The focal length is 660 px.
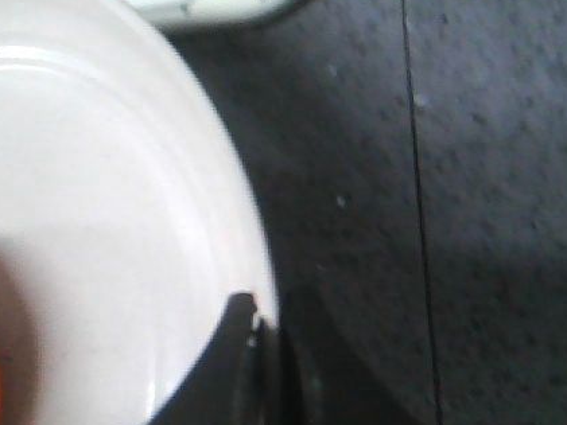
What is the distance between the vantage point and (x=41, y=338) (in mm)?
159

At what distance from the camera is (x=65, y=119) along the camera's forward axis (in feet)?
0.529

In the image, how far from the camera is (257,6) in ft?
0.694

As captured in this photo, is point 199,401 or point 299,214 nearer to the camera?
point 199,401

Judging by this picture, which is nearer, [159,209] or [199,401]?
[199,401]

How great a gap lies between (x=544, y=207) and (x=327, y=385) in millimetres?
113

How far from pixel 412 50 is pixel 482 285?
2.86 inches

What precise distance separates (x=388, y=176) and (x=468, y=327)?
46 mm

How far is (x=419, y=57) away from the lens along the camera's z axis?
0.645 ft

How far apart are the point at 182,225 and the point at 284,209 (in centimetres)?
5.7

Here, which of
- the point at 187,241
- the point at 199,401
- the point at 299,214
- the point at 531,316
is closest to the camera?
the point at 199,401

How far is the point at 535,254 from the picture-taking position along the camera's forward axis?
17.4cm

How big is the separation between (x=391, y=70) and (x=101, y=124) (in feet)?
0.294

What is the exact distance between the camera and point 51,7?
150mm

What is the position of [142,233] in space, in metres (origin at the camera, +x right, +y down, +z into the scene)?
(-0.032, 0.005, 0.151)

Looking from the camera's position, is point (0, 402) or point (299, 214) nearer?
point (0, 402)

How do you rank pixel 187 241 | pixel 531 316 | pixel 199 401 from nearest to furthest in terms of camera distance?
1. pixel 199 401
2. pixel 187 241
3. pixel 531 316

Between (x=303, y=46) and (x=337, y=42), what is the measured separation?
11mm

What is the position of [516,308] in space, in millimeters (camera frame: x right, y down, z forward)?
(59, 24, 172)

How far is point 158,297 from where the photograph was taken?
0.487 feet

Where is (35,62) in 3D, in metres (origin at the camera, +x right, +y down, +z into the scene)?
(-0.062, -0.038, 0.163)

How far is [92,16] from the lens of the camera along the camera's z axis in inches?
5.64

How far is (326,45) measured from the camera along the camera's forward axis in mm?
208
